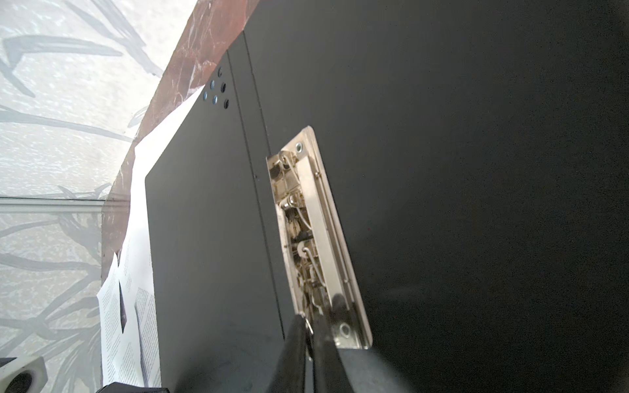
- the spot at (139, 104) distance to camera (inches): 15
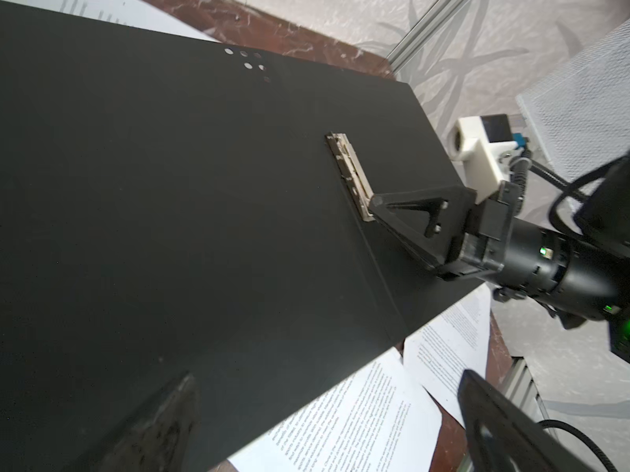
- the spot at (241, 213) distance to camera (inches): 9
